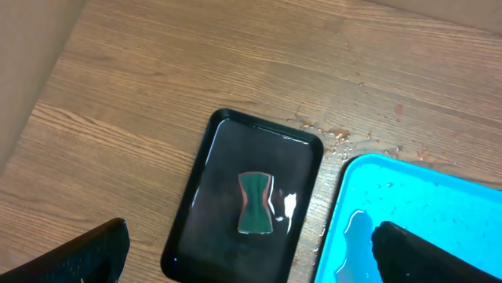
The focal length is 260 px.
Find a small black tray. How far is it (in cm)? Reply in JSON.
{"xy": [212, 212], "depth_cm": 41.9}
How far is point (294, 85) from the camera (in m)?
0.456
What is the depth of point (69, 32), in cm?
50.5
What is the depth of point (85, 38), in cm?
49.6
